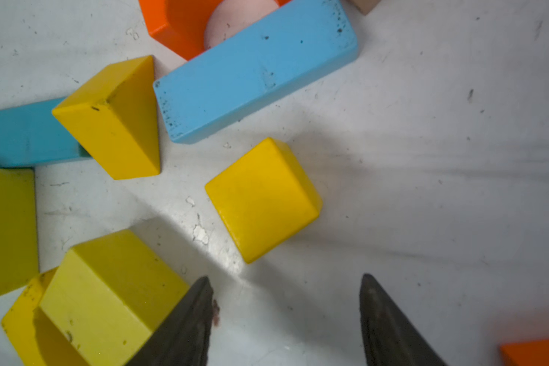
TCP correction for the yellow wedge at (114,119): left by 72 mm, up by 51 mm
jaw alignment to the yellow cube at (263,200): left by 7 mm, up by 35 mm
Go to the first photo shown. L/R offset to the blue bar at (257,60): left by 11 mm
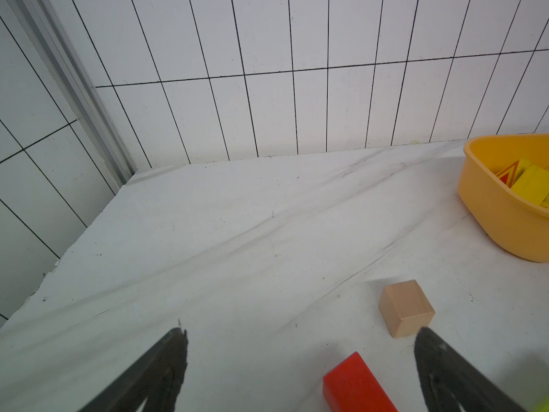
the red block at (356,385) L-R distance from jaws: right by 39 mm
